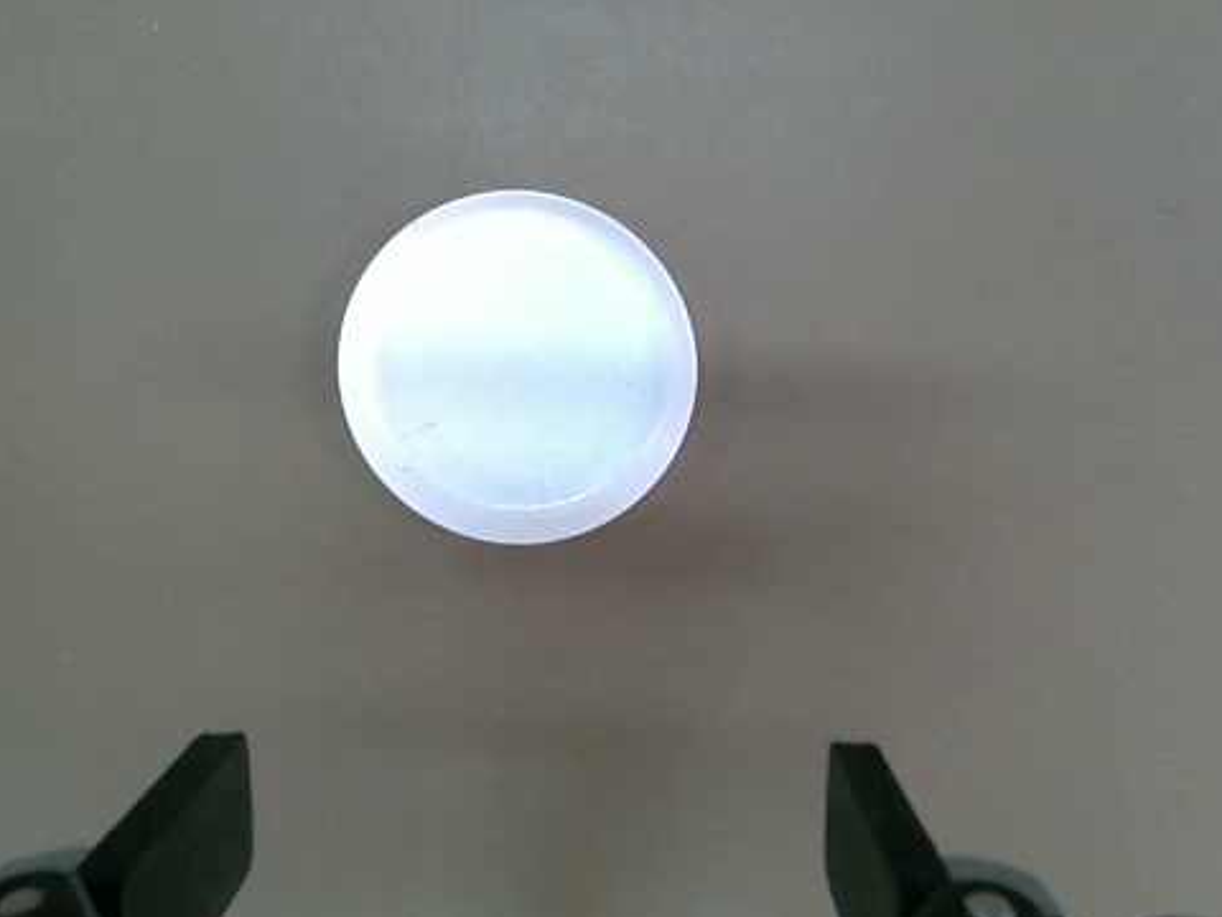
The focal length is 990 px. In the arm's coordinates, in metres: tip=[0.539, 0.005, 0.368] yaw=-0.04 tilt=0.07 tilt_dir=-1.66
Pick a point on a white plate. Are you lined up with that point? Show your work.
White plate: at (518, 345)
Where the gripper would land: (587, 394)
Offset right in the image ≈ -0.036 m
Offset up in the image ≈ 0.027 m
Image right, in the arm's axes = (cos(yaw), sin(yaw)) = (cos(-0.04), sin(-0.04)) = (0.999, -0.040)
Image up, in the arm's axes = (-sin(yaw), cos(yaw)) = (0.040, 0.999)
Move = offset right × image right + offset up × image up = -0.036 × (0.999, -0.040) + 0.027 × (0.040, 0.999) = (-0.035, 0.028) m
Target = tip + move = (0.539, 0.005) + (-0.035, 0.028) = (0.504, 0.033) m
Length of the move = √((-0.035)² + 0.028²) = 0.045 m
Lined up (within 0.02 m)? 0.045 ≥ 0.02, so no
